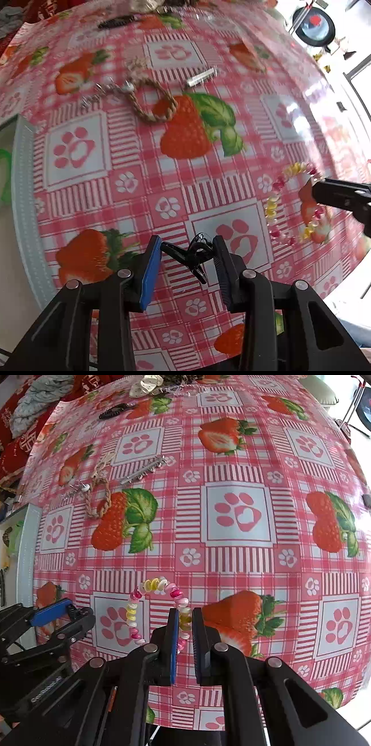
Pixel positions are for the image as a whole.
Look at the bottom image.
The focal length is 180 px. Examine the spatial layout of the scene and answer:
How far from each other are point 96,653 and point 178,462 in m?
0.248

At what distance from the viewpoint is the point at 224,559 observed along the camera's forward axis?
6.29 inches

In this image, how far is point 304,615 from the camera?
0.451 feet

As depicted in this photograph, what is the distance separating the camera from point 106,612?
0.567 ft

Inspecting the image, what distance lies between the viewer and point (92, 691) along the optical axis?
0.042m

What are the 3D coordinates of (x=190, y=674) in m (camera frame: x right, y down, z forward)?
(0.006, 0.113, 0.147)

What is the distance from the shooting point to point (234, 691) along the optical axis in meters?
0.044

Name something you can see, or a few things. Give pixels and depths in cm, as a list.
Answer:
- strawberry tablecloth [240,511]: 16.5 cm

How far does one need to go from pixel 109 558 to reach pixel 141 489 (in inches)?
3.45

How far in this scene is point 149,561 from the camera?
0.173m

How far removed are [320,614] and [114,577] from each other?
8.77 inches

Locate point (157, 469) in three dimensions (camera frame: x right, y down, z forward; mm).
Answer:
(-34, -111, 191)

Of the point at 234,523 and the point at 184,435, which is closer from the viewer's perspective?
the point at 234,523

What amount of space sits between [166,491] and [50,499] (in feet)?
0.714

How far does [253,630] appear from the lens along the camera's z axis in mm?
145

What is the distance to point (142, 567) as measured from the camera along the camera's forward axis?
0.567 feet

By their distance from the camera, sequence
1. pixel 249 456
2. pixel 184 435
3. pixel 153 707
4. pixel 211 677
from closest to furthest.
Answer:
1. pixel 211 677
2. pixel 153 707
3. pixel 249 456
4. pixel 184 435
